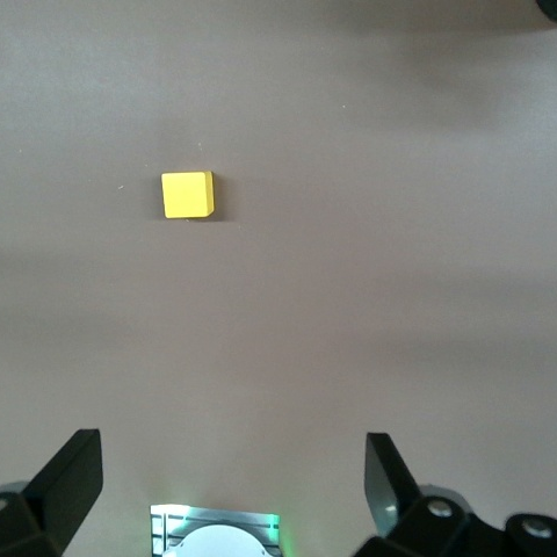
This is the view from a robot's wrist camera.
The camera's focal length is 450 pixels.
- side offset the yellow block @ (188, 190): 7.4cm to the left.
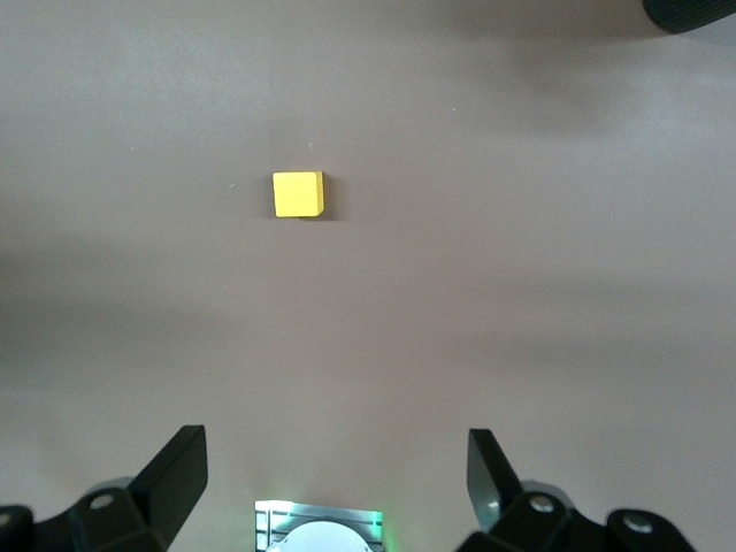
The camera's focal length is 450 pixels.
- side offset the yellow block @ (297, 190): 7.0cm to the left.
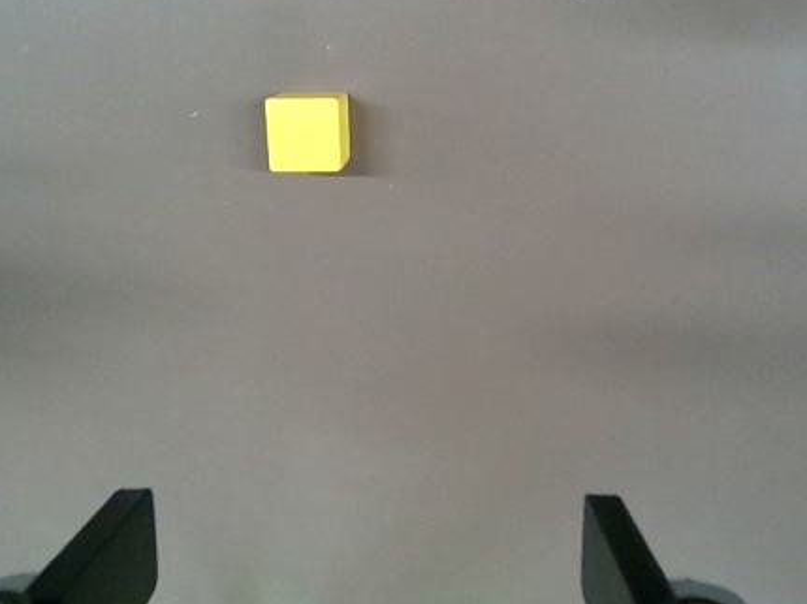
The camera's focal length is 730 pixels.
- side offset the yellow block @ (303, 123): 6.7cm to the left.
